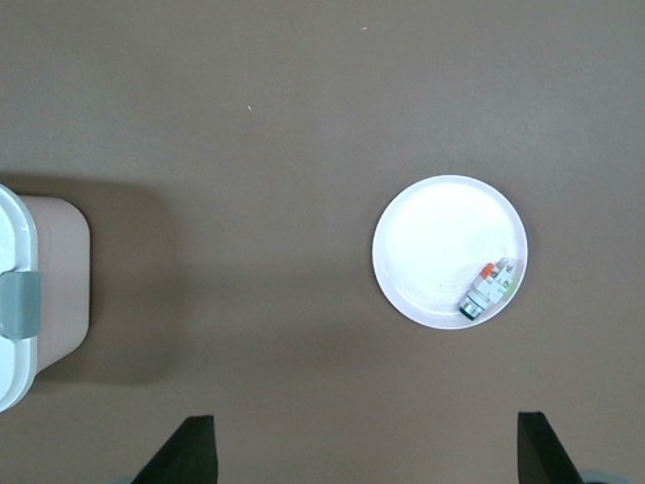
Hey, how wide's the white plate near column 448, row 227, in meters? around 0.186m
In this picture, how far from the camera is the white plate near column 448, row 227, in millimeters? around 623mm
